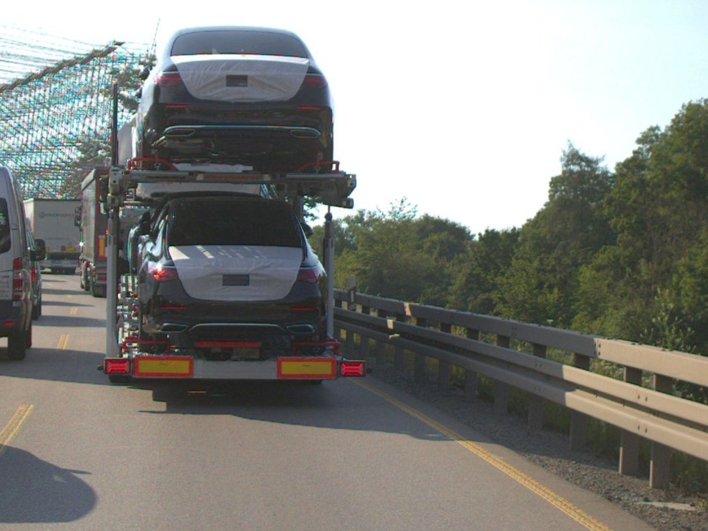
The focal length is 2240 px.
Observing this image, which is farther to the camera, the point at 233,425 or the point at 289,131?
the point at 289,131

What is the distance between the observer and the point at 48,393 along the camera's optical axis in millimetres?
23279

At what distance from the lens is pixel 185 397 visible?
23.0m

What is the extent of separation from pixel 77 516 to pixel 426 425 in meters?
7.20

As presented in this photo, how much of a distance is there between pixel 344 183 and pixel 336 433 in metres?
5.95

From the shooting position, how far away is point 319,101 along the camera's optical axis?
20.8m

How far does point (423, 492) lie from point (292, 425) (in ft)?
16.8

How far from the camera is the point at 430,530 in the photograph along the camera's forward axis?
12.4 meters

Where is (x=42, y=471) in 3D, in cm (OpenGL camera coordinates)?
(-212, -140, -1522)

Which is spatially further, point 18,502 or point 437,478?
point 437,478

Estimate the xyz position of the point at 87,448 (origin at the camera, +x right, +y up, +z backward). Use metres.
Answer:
(-2.03, -1.38, -17.00)

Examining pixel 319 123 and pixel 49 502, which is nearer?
pixel 49 502

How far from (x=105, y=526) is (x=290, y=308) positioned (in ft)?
28.8

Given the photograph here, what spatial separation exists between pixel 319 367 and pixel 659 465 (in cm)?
525

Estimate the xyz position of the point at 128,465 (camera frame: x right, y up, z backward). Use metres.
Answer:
(-1.60, -1.41, -15.89)

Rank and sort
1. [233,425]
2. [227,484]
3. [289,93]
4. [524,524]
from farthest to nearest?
[289,93]
[233,425]
[227,484]
[524,524]

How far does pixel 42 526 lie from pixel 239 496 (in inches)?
80.7

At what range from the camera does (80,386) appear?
24.7 metres

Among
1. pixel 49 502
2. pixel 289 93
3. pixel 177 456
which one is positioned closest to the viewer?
pixel 49 502

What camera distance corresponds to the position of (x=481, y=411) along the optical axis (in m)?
21.9

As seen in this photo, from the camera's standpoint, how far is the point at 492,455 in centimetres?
1703

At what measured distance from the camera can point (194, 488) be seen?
1443 centimetres

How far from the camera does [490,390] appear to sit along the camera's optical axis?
24.3 meters
